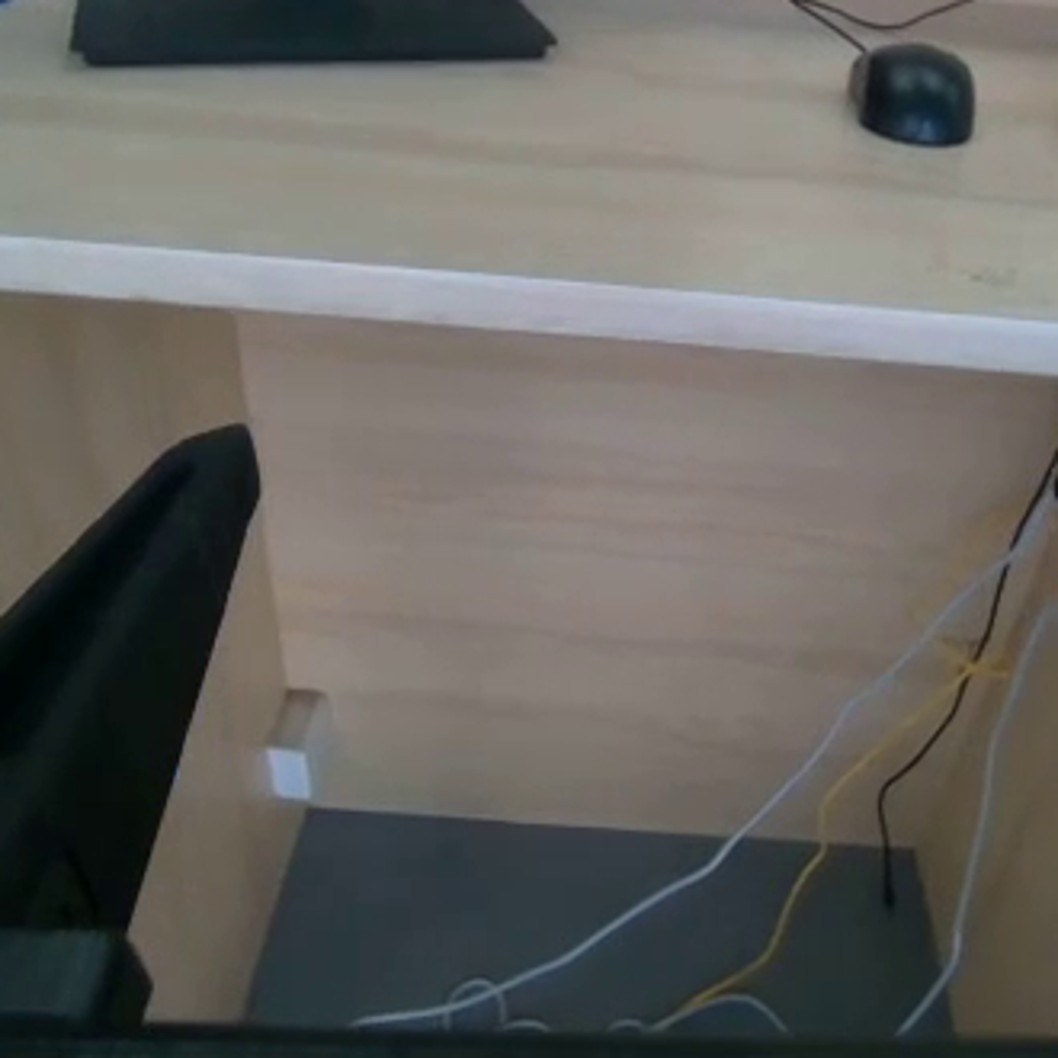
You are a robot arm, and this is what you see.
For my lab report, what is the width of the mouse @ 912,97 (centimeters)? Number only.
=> 5.2
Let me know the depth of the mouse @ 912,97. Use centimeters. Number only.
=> 45.2
